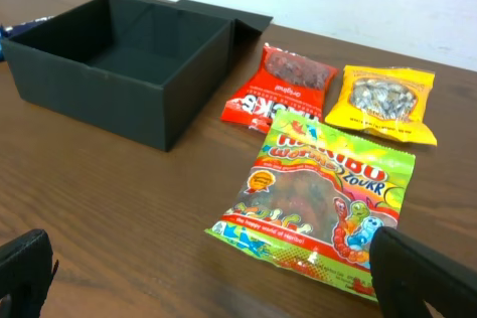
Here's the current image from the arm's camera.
How far are the fingers' ends from the Haribo bag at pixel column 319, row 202? Measure in inches. Number only. 8.1
What's the range from the camera to the red packet? Measure in inches. Number only. 15.0
How far laterally do the gripper fingers have to travel to be aligned with the red packet? Measure in inches. right: 3.4
